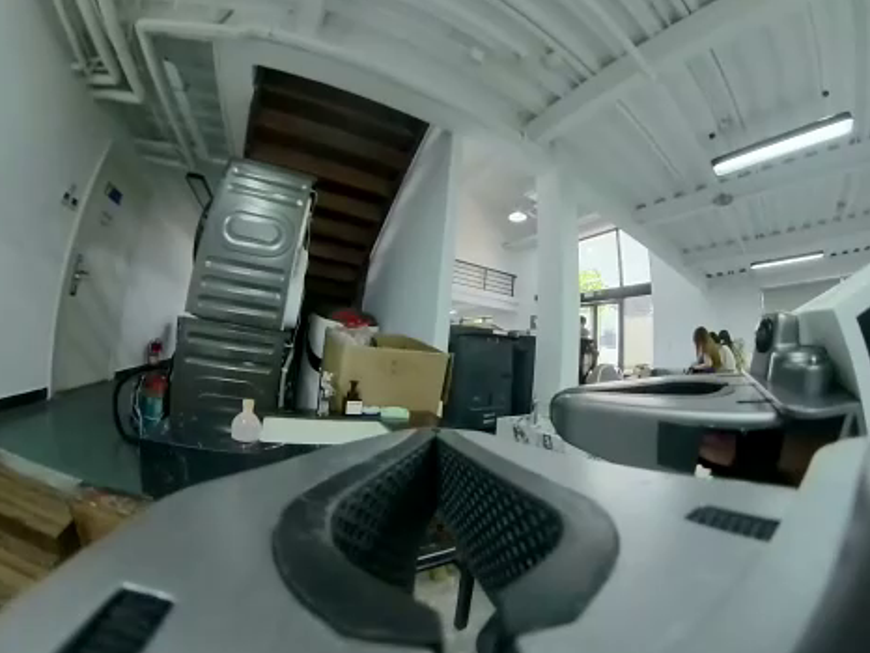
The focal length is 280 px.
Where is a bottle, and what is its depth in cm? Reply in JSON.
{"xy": [243, 430], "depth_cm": 60.2}
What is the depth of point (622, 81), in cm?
129.4
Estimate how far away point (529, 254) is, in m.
5.345
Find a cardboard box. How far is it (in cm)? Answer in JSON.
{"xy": [396, 370], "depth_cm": 122.3}
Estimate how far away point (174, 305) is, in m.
2.888
